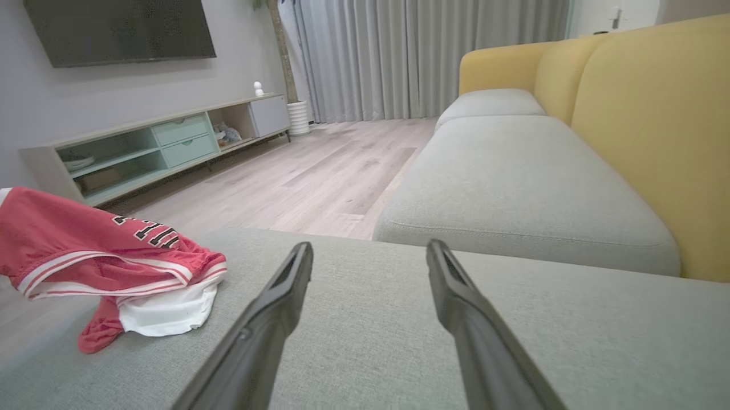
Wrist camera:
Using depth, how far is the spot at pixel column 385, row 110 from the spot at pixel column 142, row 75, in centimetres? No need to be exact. approx. 256 centimeters
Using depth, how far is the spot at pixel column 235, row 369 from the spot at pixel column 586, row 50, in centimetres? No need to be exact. approx. 171 centimeters
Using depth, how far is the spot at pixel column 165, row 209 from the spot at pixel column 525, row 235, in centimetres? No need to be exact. approx. 201 centimeters
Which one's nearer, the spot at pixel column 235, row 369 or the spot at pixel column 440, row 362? the spot at pixel column 235, row 369
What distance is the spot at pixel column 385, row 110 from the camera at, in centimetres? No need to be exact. approx. 367 centimeters
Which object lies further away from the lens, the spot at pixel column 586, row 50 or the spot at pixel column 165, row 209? the spot at pixel column 165, row 209
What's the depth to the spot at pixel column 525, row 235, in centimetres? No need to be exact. approx. 51 centimeters
